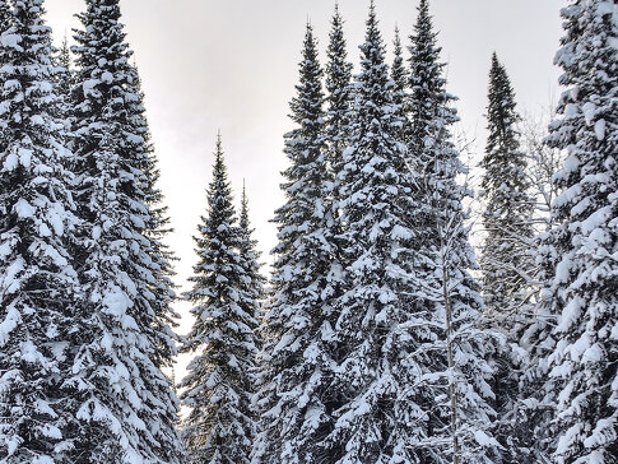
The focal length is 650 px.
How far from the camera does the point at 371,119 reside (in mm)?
21561

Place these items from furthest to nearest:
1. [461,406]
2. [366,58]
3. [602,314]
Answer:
[366,58] → [461,406] → [602,314]

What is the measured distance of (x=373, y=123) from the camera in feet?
70.4

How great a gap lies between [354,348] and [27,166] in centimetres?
1095

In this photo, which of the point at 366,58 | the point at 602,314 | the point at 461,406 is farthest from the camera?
the point at 366,58

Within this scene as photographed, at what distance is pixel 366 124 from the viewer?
21640 millimetres

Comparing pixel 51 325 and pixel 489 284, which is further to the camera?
pixel 489 284

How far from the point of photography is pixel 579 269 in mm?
15540

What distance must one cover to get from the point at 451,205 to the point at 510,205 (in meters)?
5.04

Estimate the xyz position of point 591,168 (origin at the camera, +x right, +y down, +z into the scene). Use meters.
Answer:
(6.47, -1.38, 16.05)

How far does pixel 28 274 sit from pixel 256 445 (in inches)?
432

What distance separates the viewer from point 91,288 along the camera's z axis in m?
16.9

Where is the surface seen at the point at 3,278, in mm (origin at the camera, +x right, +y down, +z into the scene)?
(-7653, 1161, 15359)

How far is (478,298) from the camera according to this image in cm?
2094

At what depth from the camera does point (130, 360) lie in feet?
59.5

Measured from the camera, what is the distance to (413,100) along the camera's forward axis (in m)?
24.4

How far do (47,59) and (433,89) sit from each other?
524 inches

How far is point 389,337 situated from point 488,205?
10.8m

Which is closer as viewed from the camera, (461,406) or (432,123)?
(461,406)

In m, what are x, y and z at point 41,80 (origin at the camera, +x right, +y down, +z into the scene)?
(-7.08, -3.93, 16.80)

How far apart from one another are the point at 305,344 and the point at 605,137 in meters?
10.5

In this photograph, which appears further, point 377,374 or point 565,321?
point 377,374

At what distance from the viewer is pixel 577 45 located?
1659cm
